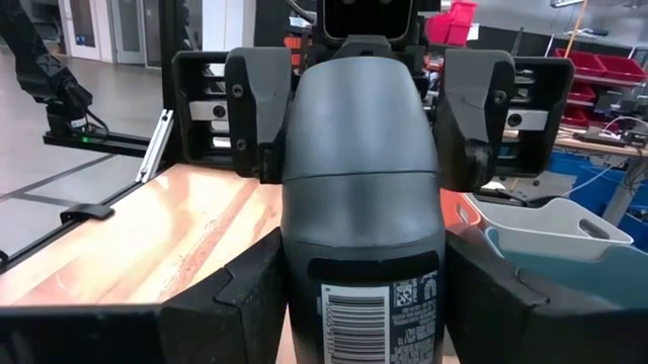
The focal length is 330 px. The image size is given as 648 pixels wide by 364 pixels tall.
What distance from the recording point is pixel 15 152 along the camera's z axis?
2560 mm

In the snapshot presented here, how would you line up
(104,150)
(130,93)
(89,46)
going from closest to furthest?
(104,150) < (130,93) < (89,46)

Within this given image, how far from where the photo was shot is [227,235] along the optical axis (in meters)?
0.45

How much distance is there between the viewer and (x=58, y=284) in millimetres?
328

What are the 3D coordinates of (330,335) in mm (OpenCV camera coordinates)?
(1, 36, 78)

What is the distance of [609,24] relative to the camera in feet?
12.47

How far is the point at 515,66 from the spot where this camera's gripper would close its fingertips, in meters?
0.11

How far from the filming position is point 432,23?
2.02 m

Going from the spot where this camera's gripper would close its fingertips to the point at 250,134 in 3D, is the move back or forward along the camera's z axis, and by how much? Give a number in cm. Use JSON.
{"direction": "forward", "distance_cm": 4.2}

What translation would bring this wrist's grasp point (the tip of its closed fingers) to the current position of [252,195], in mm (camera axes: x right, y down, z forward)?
(-140, 3, 468)

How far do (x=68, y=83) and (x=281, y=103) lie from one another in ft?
2.42

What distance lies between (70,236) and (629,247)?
691mm

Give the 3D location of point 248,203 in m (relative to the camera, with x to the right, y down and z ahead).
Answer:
(-0.130, 0.034, 0.547)

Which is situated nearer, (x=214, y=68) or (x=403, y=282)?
(x=403, y=282)

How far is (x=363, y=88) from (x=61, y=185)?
2758mm

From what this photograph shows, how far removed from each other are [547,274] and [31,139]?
3.79 meters

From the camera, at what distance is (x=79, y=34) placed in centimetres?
484.5

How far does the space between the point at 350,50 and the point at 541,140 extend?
0.343 ft

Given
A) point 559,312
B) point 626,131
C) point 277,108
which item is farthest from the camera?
point 626,131

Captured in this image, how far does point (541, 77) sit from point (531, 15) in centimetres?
510.8

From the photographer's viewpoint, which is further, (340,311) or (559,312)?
(340,311)

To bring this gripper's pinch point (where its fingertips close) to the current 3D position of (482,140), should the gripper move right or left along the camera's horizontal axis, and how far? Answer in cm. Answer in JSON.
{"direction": "right", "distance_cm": 3.6}

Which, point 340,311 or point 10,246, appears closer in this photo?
point 340,311

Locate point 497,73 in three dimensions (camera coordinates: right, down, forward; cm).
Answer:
(7.1, -4.6, 13.5)

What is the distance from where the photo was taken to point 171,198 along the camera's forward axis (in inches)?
20.71

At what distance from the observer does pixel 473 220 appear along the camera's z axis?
0.43 metres

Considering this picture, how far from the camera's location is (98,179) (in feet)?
7.66
